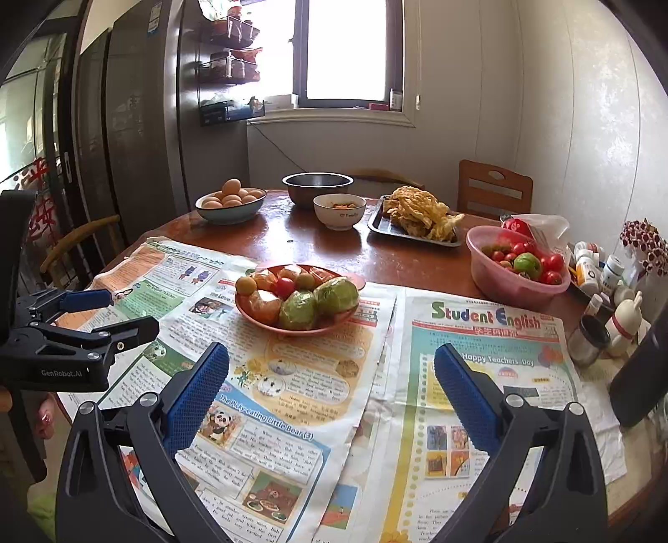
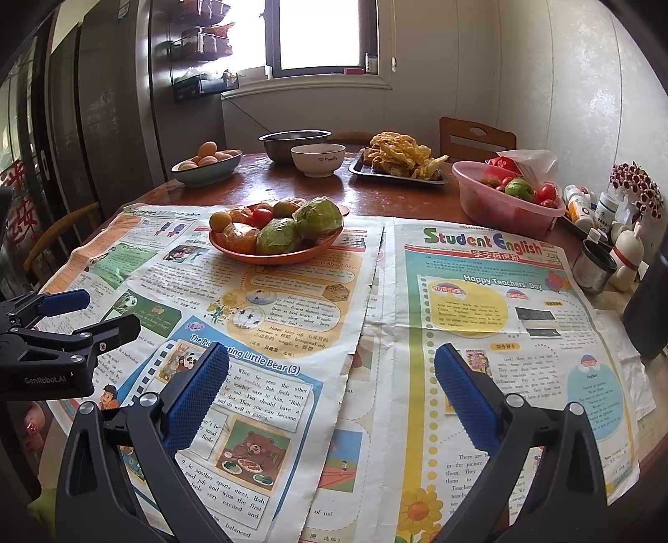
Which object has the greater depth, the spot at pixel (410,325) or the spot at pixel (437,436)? The spot at pixel (410,325).
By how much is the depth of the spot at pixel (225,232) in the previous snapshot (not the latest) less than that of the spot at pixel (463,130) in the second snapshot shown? 40.5 cm.
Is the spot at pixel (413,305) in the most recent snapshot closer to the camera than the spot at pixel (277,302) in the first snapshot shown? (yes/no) Yes.
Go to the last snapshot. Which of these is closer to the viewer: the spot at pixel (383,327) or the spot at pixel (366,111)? The spot at pixel (383,327).
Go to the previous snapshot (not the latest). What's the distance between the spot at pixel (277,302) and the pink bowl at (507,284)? Roughly 32.0 cm.
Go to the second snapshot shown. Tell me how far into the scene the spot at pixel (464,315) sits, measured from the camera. Roughly 20.7 cm.
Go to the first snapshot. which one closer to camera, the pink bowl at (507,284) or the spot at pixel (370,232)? The pink bowl at (507,284).
